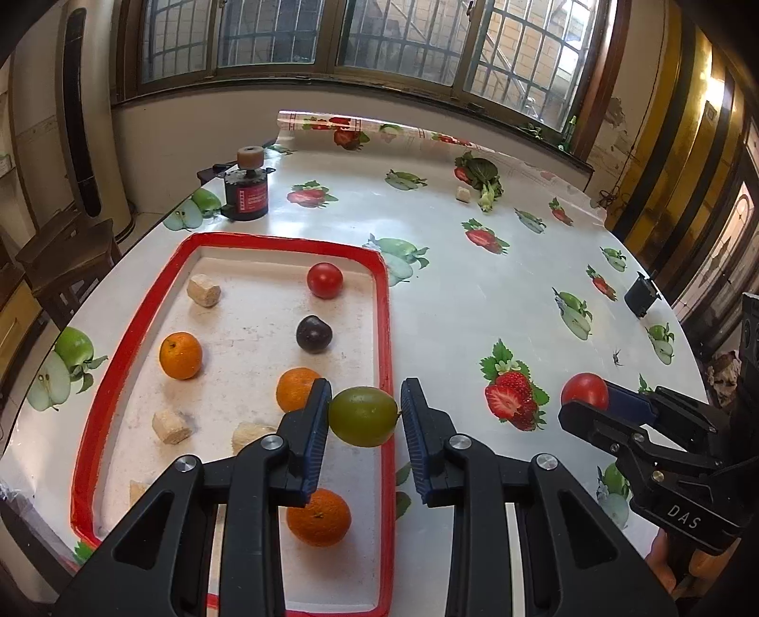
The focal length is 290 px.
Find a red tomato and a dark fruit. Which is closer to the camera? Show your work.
Red tomato: at (325, 277), depth ≈ 25.1 cm
Dark fruit: at (312, 335), depth ≈ 21.4 cm
Compare the depths: 21.4 < 25.1
Answer: dark fruit
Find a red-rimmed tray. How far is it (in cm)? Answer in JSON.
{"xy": [270, 251], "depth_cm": 28.0}
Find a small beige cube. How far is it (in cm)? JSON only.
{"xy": [204, 292], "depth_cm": 22.1}
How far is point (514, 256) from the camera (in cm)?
38.5
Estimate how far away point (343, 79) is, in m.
1.01
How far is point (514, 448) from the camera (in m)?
0.19
